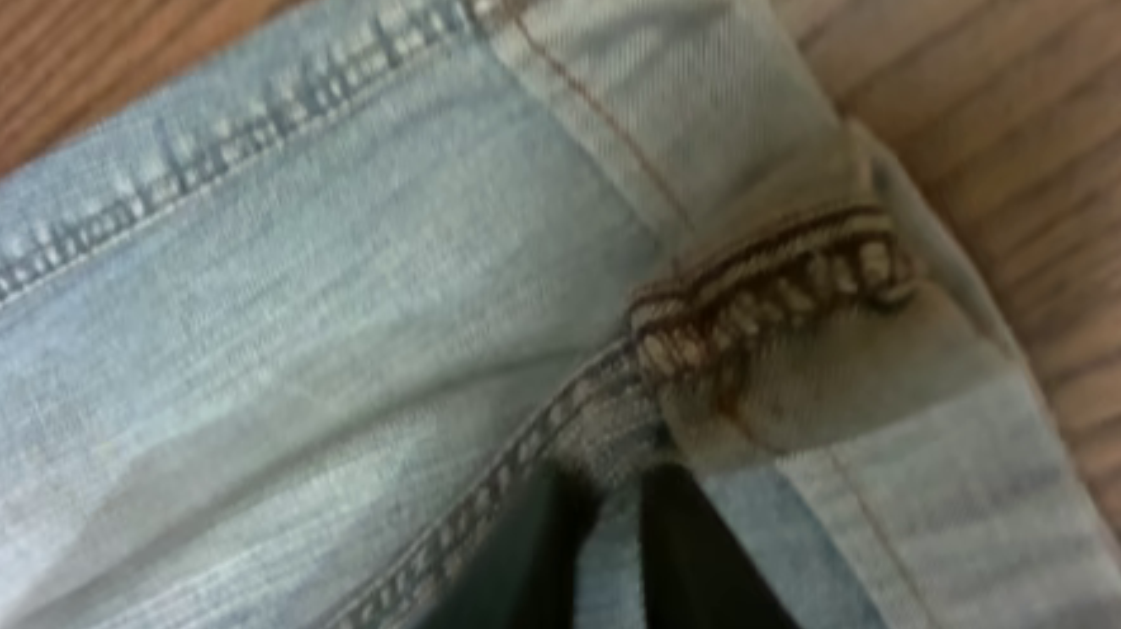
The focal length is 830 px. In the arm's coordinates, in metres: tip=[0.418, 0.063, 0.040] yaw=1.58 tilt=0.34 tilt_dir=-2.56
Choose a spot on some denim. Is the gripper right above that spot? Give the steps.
Denim: at (498, 234)
Going straight down, the gripper lands at: (649, 396)
Gap right in the image ≈ -0.028 m
Gap up in the image ≈ 0.023 m
Image right, in the arm's axes = (cos(yaw), sin(yaw)) = (cos(1.58), sin(1.58)) = (-0.009, 1.000)
Image up, in the arm's axes = (-sin(yaw), cos(yaw)) = (-1.000, -0.009)
Move = gap right × image right + gap up × image up = -0.028 × (-0.009, 1.000) + 0.023 × (-1.000, -0.009) = (-0.023, -0.028) m
Goal = tip + move = (0.418, 0.063) + (-0.023, -0.028) = (0.395, 0.035) m
Length of the move = √((-0.023)² + (-0.028)²) = 0.036 m
Lined up (within 0.02 m)? 0.036 ≥ 0.02, so no
